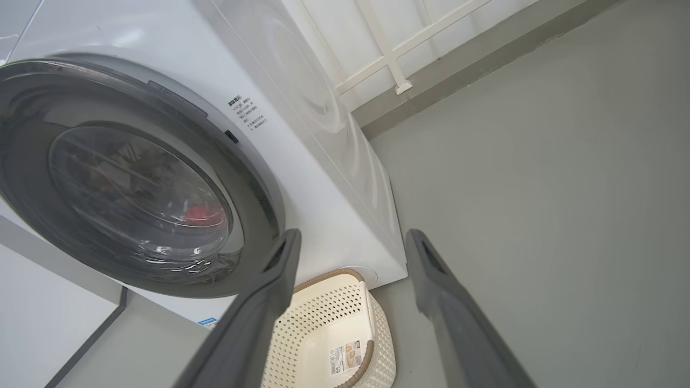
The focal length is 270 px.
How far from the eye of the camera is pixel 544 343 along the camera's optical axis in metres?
0.381

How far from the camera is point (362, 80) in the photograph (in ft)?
3.585

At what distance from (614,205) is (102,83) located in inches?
30.94

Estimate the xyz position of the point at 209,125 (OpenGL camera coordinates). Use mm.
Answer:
(-162, 85, -317)

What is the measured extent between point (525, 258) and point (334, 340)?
42.5 cm

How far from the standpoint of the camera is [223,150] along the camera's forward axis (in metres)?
0.327

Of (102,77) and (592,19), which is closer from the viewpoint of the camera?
(102,77)

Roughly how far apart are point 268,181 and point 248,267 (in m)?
0.181

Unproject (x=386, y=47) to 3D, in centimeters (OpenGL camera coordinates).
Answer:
(17.4, 59.1, -104.2)

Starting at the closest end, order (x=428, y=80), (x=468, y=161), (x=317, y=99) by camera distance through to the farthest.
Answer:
(x=317, y=99)
(x=468, y=161)
(x=428, y=80)

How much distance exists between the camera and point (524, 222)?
527 mm

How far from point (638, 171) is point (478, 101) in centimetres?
54.4

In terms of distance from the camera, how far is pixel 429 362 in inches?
17.90

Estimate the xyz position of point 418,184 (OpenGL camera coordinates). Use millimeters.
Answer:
(228, 32, -797)

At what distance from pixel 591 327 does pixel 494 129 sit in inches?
22.48

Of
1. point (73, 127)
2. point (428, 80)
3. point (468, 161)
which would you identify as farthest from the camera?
point (428, 80)

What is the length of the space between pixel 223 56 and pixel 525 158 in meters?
0.676

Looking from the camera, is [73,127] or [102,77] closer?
[102,77]

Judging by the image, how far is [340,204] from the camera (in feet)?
1.450

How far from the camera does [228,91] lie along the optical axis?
329 mm

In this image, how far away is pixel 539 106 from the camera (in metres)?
0.724

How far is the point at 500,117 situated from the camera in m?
0.792
